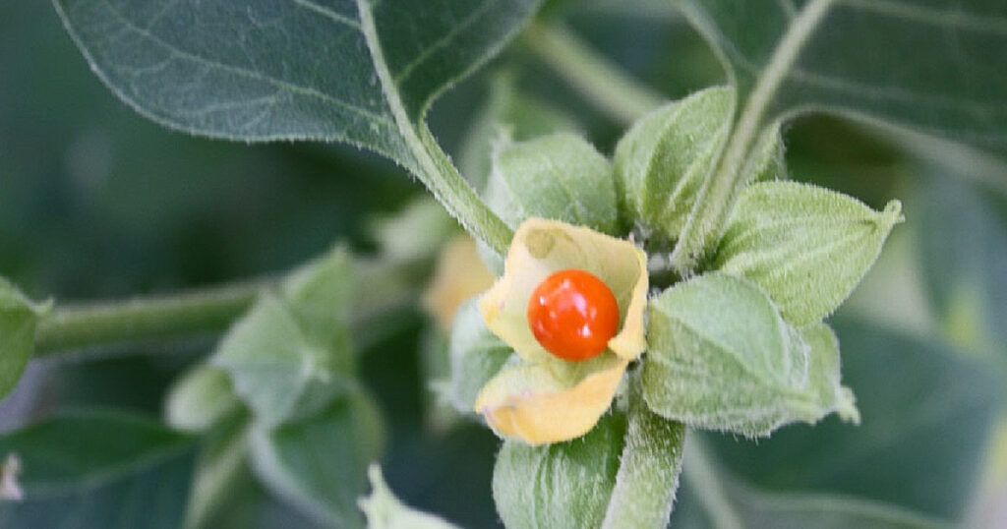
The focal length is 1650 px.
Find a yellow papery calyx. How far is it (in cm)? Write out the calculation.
Location: (540, 372)
Edges: (534, 442), (584, 229)
Size in pixels = √((584 − 534)² + (442 − 229)²) = 219 px
Physical size ≈ 1.7 cm
Depth = focal length × physical size / size in pixels = 1650 × 1.7 / 219 = 12.8 cm
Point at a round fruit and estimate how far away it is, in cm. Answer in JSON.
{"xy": [573, 315], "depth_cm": 12.2}
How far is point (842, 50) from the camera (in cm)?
16.2
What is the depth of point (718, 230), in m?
0.131
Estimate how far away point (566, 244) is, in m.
0.126
